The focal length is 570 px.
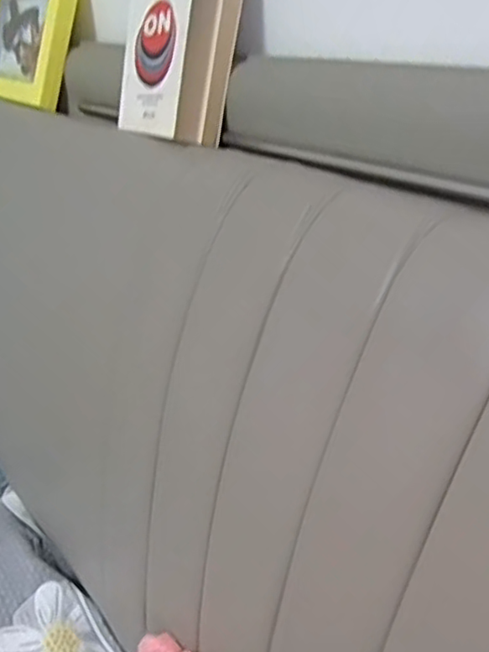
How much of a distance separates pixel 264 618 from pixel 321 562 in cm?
7.6

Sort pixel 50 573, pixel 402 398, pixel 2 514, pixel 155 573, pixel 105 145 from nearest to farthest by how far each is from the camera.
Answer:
pixel 402 398 → pixel 155 573 → pixel 105 145 → pixel 50 573 → pixel 2 514

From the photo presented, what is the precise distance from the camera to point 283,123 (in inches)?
17.98

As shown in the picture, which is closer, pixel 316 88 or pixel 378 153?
pixel 378 153

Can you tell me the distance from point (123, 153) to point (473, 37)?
0.447 meters

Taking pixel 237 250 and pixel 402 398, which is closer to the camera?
pixel 402 398

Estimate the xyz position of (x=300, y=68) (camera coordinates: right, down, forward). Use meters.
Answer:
(0.043, -0.197, 0.448)

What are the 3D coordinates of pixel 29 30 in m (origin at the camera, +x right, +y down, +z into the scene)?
(-0.260, -0.357, 0.719)

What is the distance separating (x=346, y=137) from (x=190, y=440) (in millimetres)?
252

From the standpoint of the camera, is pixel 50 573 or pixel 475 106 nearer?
pixel 475 106

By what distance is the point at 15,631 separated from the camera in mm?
628

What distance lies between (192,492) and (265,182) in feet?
0.789

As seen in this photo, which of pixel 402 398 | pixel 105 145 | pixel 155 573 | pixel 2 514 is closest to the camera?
pixel 402 398

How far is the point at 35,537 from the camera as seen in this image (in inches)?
29.49

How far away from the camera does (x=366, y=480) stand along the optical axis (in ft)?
1.055

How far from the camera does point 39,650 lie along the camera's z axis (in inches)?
23.99

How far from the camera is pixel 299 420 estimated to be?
0.366 m

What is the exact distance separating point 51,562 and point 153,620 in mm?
263

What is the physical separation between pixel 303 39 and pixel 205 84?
0.394 m

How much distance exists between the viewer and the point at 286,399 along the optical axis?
1.235 ft

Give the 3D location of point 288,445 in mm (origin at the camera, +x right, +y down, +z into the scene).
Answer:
(29, 78, 368)

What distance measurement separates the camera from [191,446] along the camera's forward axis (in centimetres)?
44.3

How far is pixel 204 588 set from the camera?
0.436 meters
